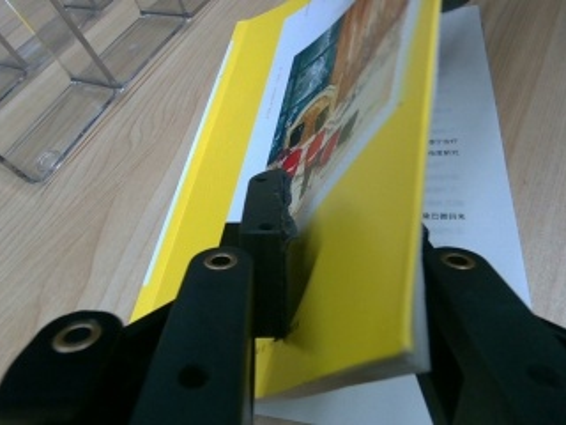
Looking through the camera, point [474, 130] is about 7 inches away.
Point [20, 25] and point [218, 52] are 9 inches apart.
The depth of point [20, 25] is 14 inches.
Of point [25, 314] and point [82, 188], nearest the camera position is point [25, 314].
